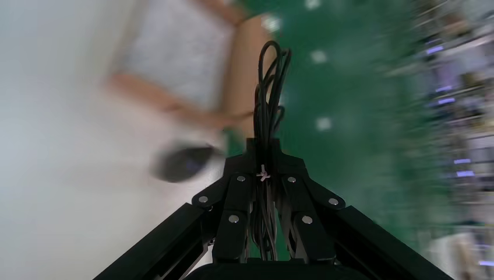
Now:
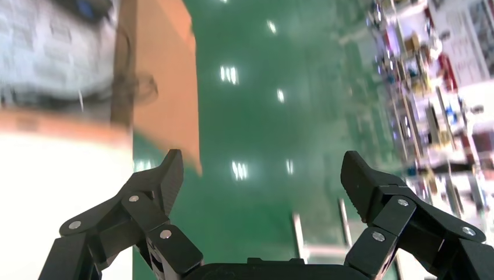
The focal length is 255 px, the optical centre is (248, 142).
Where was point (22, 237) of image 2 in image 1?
[156, 183]
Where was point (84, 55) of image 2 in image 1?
[199, 66]
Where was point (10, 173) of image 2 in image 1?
[154, 139]
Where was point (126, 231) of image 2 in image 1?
on the gripper
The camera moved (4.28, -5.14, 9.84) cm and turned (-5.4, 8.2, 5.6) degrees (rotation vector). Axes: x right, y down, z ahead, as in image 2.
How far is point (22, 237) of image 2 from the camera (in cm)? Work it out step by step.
Same point in image 1: (156, 183)
Lens distortion: small
Without the rotation = (156, 183) rotated by (5.4, -8.2, -5.6) degrees = (117, 171)
Disparity in x = 117 - 22 = 95 px
Pixels from centre = 117 - 248 = -131 px
Depth = (focal length · move right - pixels from centre · move ahead) / disparity = (255 · 4.28 - (-131) · 9.84) / 95 = (1091.4 - (-1289.04)) / 95 = 2380.44 / 95 = 25.1 cm
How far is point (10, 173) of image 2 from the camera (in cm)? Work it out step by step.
Same point in image 1: (154, 139)
Lens distortion: small
Without the rotation = (154, 139) rotated by (5.4, -8.2, -5.6) degrees = (108, 126)
Disparity in x = 108 - 10 = 98 px
Pixels from centre = 108 - 248 = -140 px
Depth = (focal length · move right - pixels from centre · move ahead) / disparity = (255 · 4.28 - (-140) · 9.84) / 98 = (1091.4 - (-1377.6)) / 98 = 2469 / 98 = 25.2 cm
